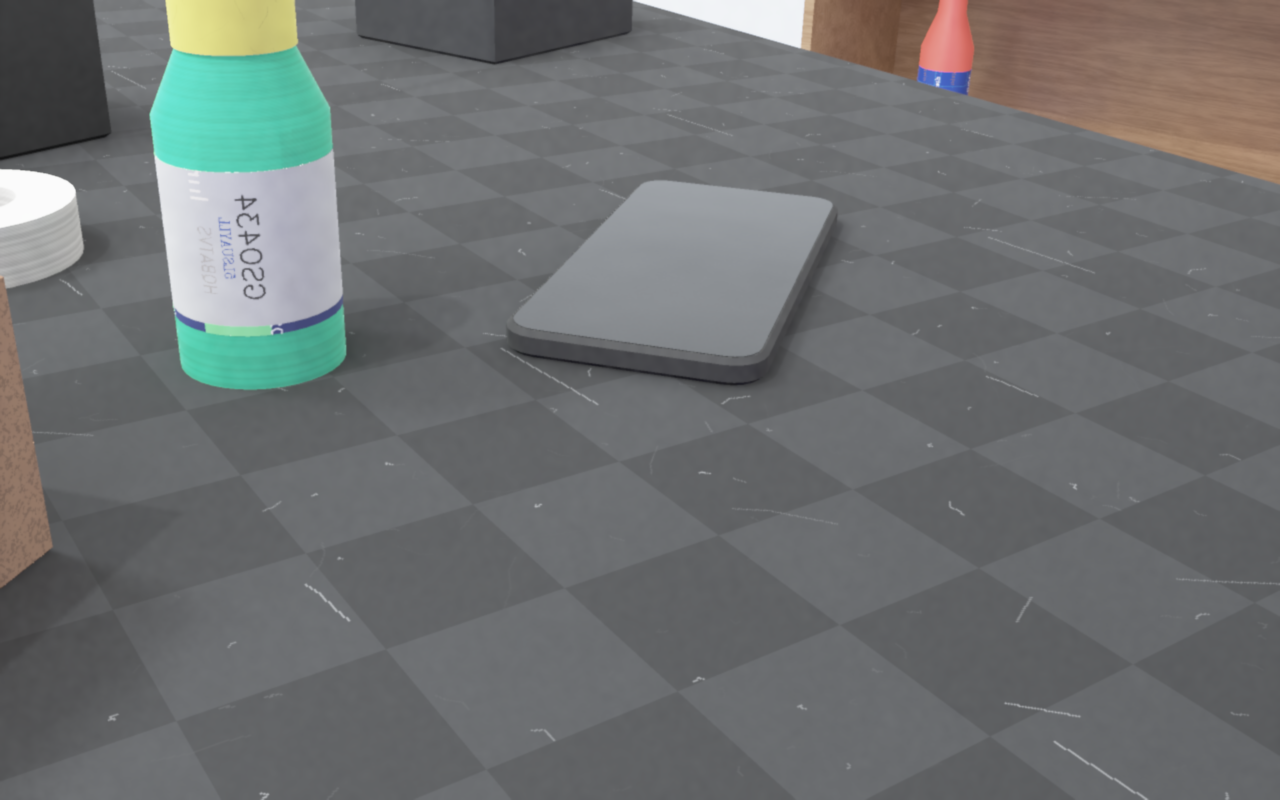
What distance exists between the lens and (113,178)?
0.513 meters

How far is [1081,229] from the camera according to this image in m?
0.496

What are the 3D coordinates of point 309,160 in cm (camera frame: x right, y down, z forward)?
(-8.2, -5.9, 33.7)

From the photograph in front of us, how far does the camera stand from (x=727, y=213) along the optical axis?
47.2 cm

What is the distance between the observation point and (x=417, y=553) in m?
0.285

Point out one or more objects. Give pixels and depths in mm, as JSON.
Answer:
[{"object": "bottle", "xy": [248, 198], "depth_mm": 331}]

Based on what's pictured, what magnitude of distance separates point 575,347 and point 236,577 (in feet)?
0.412

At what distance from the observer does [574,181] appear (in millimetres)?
529

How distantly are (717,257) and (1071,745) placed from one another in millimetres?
227

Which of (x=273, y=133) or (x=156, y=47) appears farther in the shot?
(x=156, y=47)

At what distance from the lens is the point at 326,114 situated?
1.122 feet

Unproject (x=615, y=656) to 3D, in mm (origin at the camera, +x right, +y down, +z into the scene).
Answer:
(-5, 48, 255)

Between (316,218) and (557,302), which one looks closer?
(316,218)

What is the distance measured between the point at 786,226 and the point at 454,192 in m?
0.131

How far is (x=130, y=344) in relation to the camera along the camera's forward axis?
0.376 m

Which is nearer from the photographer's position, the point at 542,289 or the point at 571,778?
the point at 571,778

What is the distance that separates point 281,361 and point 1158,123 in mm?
1526

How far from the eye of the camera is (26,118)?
0.531 metres
